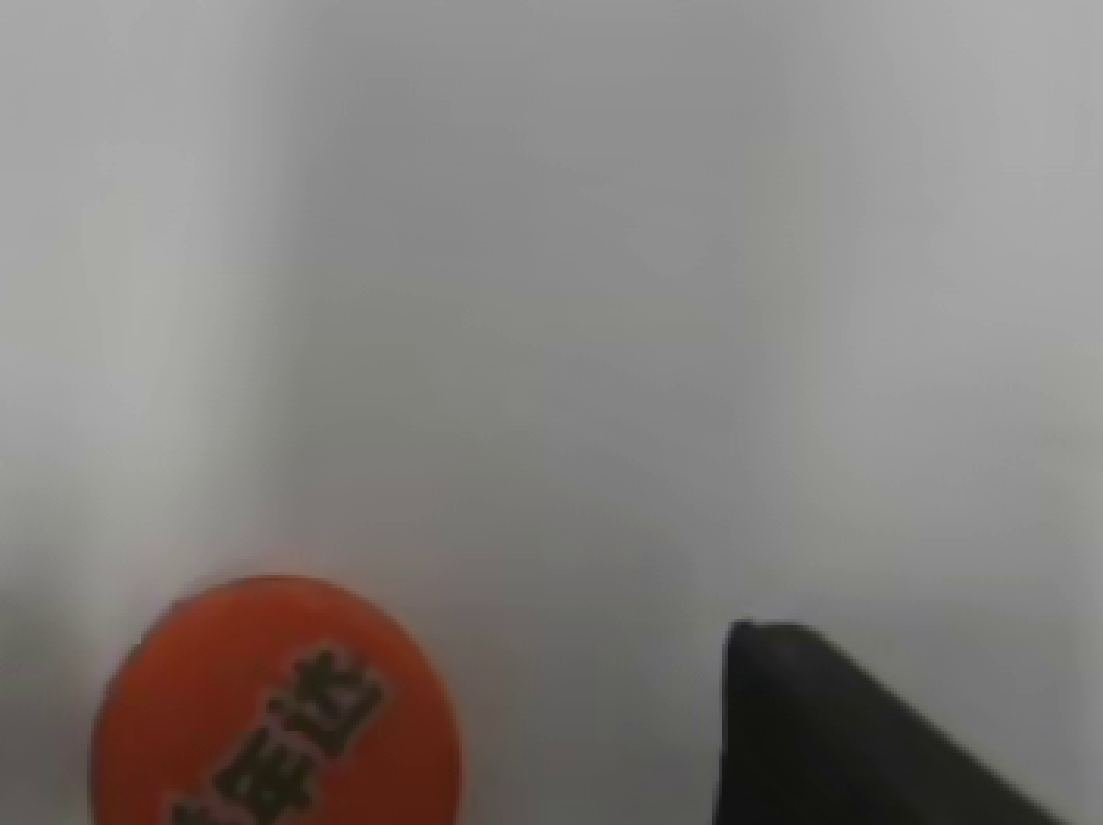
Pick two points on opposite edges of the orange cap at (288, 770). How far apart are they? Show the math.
Real span: about 2.9 cm
Endpoints: (92, 770), (460, 770)
Apparent span = 460 - 92 = 368 px
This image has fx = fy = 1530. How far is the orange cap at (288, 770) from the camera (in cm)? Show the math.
Depth = focal length * real span / apparent span = 1530 * 2.9 / 368 = 12.1 cm
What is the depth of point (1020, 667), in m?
0.13
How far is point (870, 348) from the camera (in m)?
0.13
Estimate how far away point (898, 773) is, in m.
0.09
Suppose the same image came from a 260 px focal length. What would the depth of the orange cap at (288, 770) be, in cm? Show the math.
Depth = focal length * real span / apparent span = 260 * 2.9 / 368 = 2.0 cm
